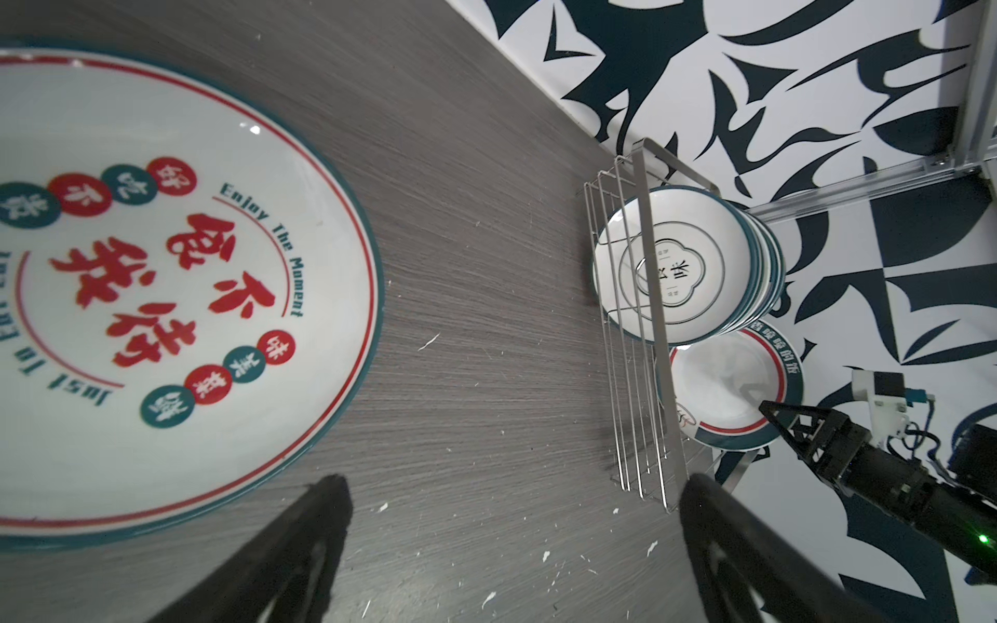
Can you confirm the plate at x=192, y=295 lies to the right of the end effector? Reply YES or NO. NO
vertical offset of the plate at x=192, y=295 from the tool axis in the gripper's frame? A correction of 8 mm up.
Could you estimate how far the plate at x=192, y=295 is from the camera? Depth: 180 mm.
